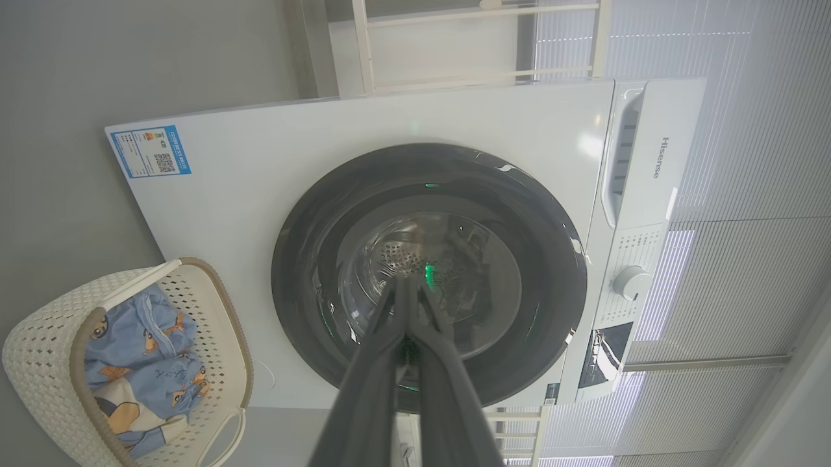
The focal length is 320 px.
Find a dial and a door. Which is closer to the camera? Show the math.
Dial: at (631, 283), depth ≈ 46.5 cm
Door: at (519, 194), depth ≈ 39.4 cm
Comparison: 39.4 < 46.5
Answer: door
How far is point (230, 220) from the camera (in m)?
0.470
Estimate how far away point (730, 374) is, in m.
1.581
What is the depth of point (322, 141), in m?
0.409
